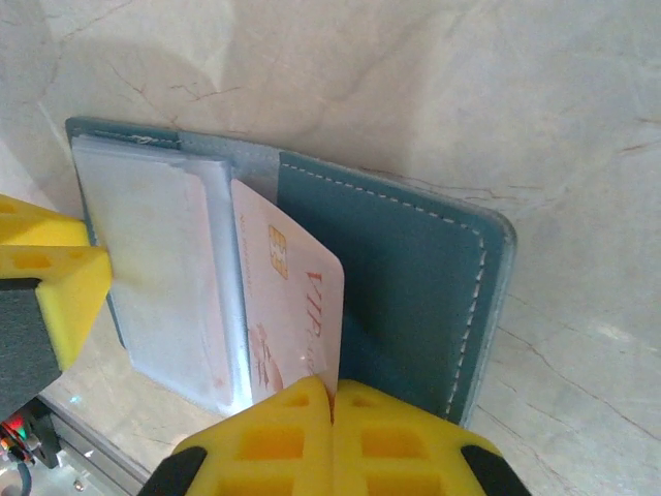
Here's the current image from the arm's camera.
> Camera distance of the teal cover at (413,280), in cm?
9.4 cm or so.
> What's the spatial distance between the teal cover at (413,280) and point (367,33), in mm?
55 mm
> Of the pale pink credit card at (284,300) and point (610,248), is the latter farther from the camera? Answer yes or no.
no
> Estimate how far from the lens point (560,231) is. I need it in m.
Looks like 0.080 m.
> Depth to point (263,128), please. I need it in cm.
Estimated at 10.6 cm.
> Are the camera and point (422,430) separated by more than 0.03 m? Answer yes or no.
yes
